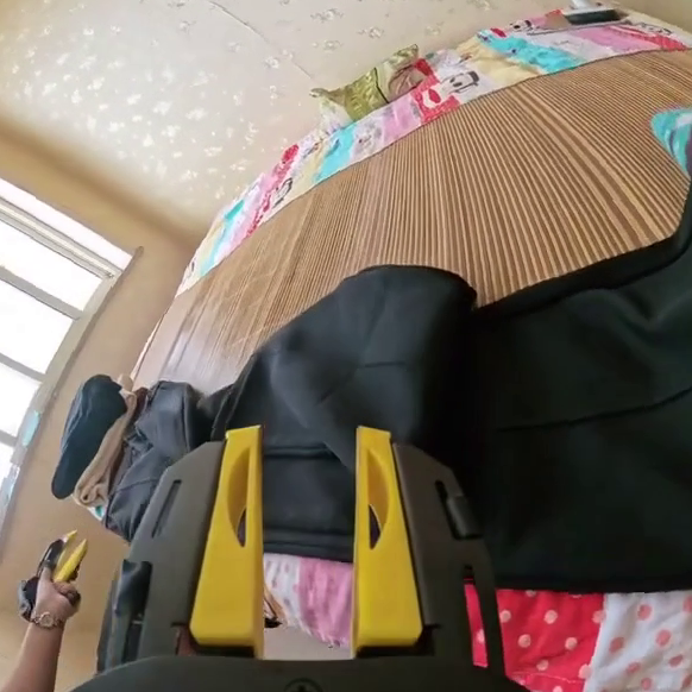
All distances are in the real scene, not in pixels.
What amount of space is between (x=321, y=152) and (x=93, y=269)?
1919mm

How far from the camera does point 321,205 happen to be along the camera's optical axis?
0.867m

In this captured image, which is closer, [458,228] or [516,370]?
[516,370]

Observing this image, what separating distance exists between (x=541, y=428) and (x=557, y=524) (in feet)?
0.236

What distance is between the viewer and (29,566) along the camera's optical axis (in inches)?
39.60

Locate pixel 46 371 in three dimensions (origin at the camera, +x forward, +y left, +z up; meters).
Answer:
(1.598, 1.885, -0.030)

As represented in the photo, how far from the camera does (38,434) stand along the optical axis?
1.341 metres

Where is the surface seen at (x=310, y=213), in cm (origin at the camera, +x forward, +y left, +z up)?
(88.0, 8.4, 35.8)

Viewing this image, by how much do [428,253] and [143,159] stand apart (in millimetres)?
2301

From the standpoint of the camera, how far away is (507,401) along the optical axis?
25.4 centimetres

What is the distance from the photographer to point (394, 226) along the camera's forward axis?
1.849 feet

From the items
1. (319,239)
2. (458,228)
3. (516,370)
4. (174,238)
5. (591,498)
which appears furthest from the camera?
(174,238)

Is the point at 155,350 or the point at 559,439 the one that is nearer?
the point at 559,439

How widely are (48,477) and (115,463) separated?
1144 millimetres

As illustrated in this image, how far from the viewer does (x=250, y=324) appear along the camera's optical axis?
71.0cm

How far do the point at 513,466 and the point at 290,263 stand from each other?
2.141 ft

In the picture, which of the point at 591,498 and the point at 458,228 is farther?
the point at 458,228

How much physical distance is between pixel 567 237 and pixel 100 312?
7.729ft

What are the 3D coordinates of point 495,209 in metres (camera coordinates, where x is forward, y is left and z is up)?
(0.424, -0.199, 0.190)

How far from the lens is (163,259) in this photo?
226.2 centimetres

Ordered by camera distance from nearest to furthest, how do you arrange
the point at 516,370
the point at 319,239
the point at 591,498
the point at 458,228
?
the point at 591,498
the point at 516,370
the point at 458,228
the point at 319,239

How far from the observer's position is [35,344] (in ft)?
5.271

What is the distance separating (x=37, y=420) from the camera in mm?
1363
